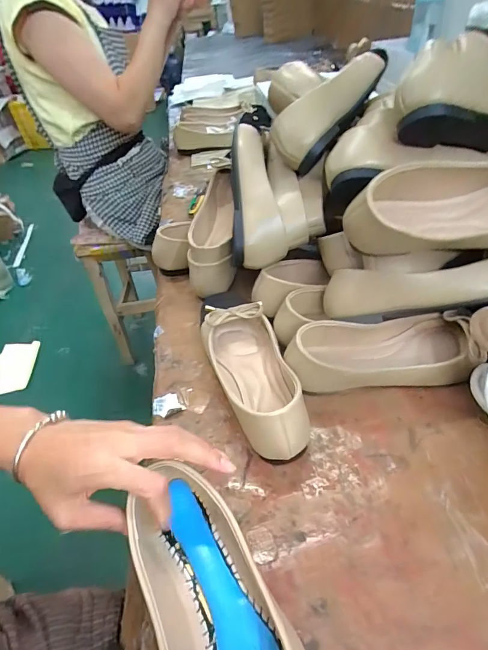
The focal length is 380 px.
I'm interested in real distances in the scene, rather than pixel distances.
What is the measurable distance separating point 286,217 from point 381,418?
0.887ft

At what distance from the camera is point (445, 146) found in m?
0.406

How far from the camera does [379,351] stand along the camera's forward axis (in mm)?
428

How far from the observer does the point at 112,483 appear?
271mm

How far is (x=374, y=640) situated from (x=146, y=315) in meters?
1.413

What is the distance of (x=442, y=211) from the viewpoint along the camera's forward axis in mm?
376

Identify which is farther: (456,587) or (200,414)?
(200,414)

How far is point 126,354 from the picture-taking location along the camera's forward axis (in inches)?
54.17

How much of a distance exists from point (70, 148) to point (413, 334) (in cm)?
92.3

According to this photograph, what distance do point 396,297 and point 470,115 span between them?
18.4cm

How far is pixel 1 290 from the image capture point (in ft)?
5.843

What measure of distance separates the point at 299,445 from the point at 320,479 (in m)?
0.037

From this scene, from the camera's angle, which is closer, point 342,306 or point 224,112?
point 342,306

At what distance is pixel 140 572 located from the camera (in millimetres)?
264

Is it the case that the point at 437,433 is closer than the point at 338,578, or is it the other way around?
the point at 338,578

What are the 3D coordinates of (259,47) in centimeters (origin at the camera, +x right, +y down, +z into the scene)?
(9.5, -172.5, 239.2)

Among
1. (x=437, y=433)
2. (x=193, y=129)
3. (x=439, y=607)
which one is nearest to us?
(x=439, y=607)

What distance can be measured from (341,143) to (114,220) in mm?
748

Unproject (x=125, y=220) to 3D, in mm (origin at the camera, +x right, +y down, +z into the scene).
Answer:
(-313, -277, 1015)

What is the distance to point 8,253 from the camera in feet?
7.149

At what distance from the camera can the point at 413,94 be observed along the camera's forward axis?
37.0cm

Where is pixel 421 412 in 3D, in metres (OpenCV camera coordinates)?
(0.178, 0.088, 0.386)

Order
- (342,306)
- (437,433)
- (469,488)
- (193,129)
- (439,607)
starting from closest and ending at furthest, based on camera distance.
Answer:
(439,607) → (469,488) → (437,433) → (342,306) → (193,129)
